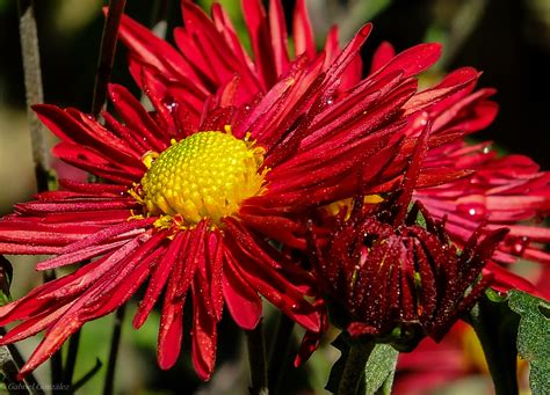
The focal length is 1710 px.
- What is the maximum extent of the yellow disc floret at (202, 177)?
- 17 mm.
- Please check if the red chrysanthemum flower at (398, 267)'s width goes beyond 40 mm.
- No.
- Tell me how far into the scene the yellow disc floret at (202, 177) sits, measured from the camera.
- 214 mm.
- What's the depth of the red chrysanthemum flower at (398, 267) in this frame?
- 184 mm.
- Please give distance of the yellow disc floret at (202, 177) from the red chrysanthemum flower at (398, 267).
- 39 mm.
